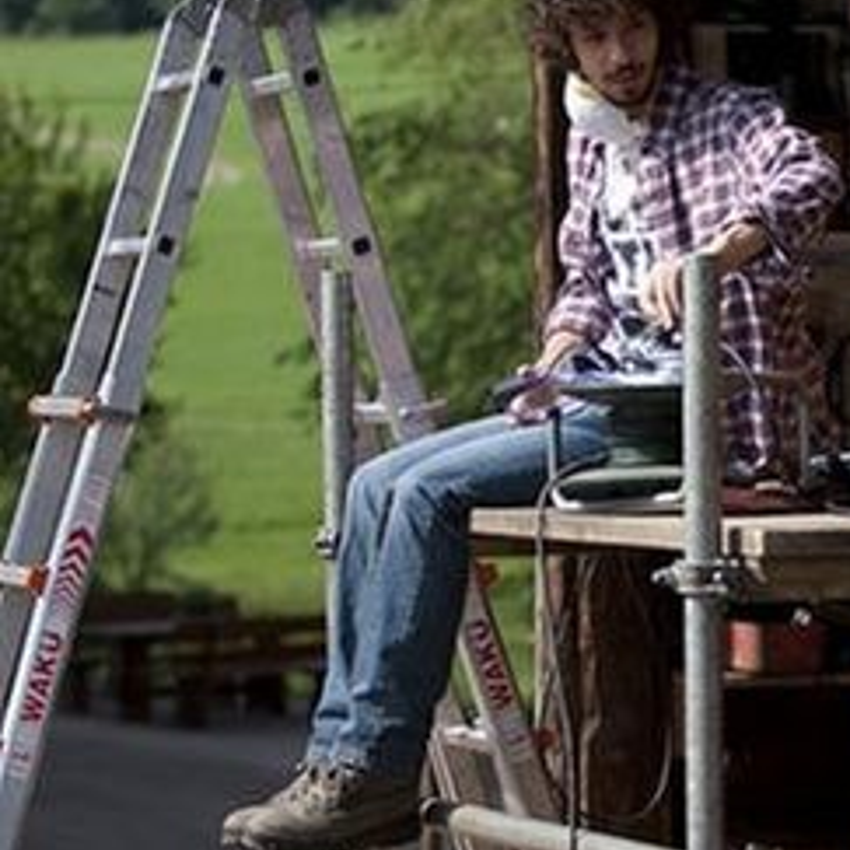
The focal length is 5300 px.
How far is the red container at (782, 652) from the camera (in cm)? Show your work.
Edge pixels: (727, 646), (824, 652)
Actual size ~ 23.4 cm
Apparent size = sqrt((824 - 727)**2 + (652 - 646)**2) = 97 px
Distance from the camera = focal length * actual size / apparent size = 5300 * 23.4 / 97 = 1278.6 cm
